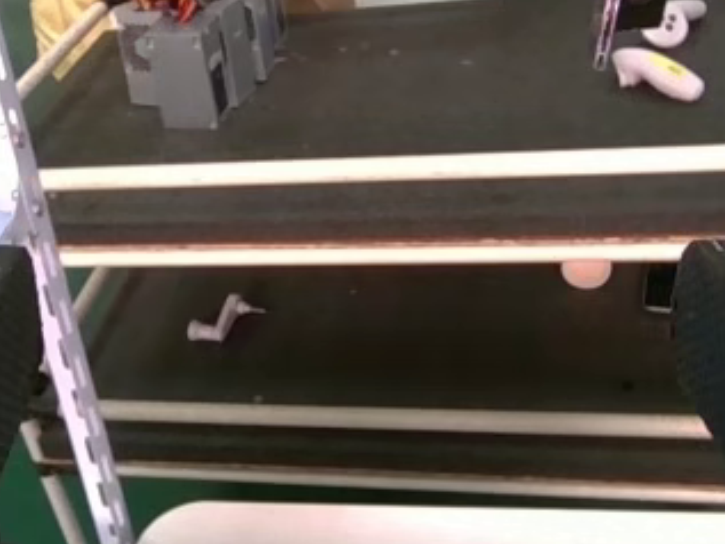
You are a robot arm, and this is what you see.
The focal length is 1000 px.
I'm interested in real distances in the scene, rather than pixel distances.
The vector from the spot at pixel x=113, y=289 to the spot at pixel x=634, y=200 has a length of 0.9 m.
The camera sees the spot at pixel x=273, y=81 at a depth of 1.5 m.
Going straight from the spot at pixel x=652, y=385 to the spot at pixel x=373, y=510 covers 0.8 m.
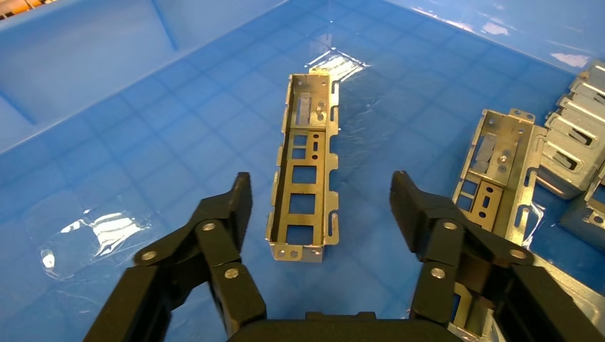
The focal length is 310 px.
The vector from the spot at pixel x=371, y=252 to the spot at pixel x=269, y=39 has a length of 0.2 m.
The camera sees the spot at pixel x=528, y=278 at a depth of 0.1 m.
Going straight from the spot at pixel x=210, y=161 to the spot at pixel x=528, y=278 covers 0.2 m.
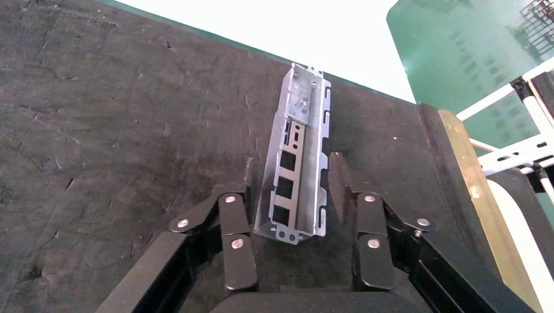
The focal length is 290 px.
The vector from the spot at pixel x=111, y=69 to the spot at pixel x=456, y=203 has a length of 0.3 m.
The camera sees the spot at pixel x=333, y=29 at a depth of 0.5 m.
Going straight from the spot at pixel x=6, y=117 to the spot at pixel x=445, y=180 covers 0.3 m.
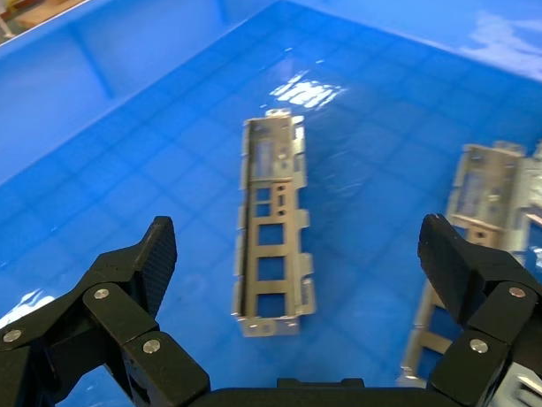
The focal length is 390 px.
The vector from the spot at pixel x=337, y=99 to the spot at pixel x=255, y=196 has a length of 0.1 m.
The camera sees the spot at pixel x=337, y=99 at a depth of 0.3 m.
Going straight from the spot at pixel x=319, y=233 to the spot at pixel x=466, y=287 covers 0.1 m.
